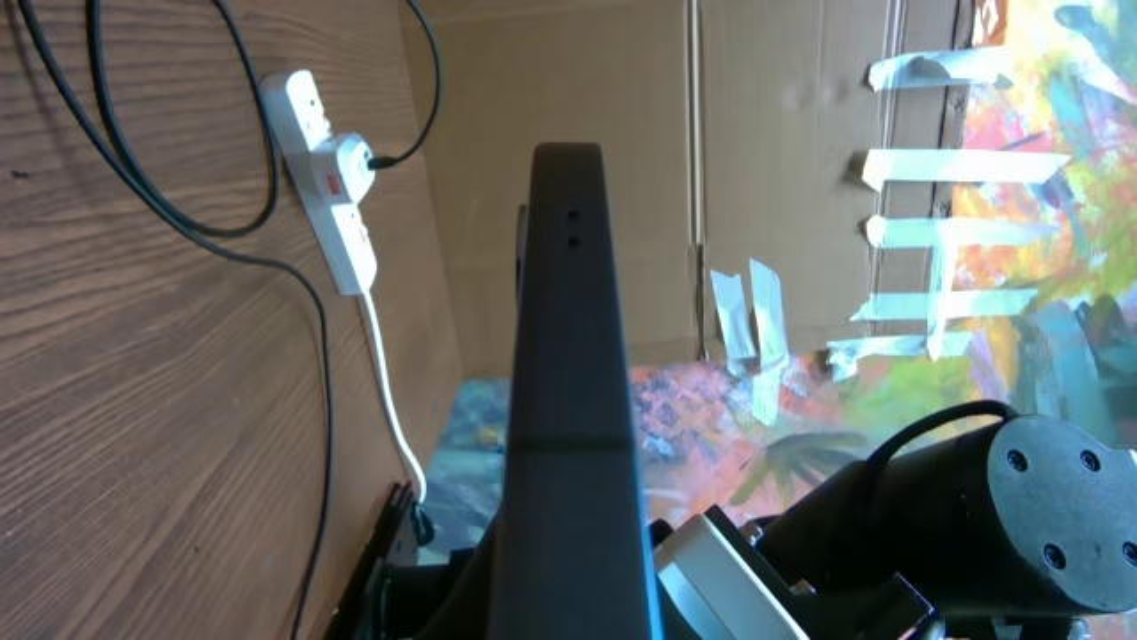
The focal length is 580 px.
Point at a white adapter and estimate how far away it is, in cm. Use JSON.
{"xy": [325, 159], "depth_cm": 47.5}
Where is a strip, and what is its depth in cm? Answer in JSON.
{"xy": [910, 166], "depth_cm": 95.2}
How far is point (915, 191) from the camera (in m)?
0.97
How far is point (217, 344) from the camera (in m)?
0.38
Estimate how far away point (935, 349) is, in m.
1.08
